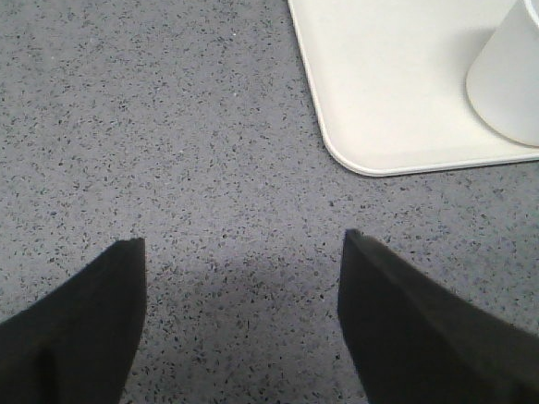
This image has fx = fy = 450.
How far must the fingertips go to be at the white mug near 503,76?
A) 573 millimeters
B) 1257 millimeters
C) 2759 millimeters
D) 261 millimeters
D)

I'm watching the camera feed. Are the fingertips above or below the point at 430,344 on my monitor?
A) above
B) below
A)

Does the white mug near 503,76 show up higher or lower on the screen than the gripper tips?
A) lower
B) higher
B)

